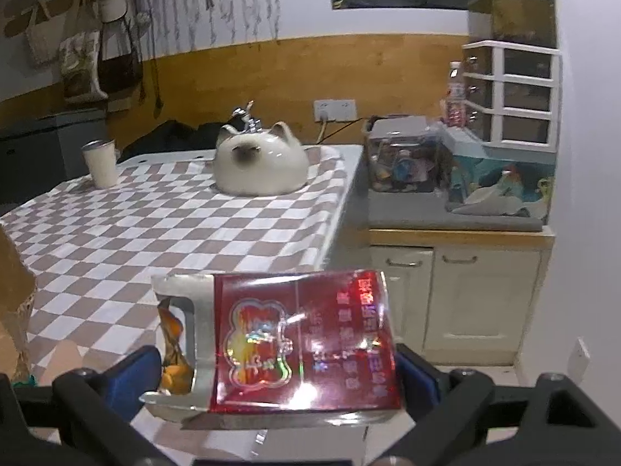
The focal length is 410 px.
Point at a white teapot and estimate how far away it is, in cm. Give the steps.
Location: (256, 161)
Edges: (216, 146), (304, 151)
Apparent span = √((304 - 216)² + (151 - 146)²) = 88 px
Real span ≈ 15.9 cm
Distance = focal length · real span / apparent span = 410 · 15.9 / 88 = 74.1 cm
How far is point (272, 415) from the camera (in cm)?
11.1
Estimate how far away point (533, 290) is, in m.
1.097
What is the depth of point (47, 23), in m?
1.680
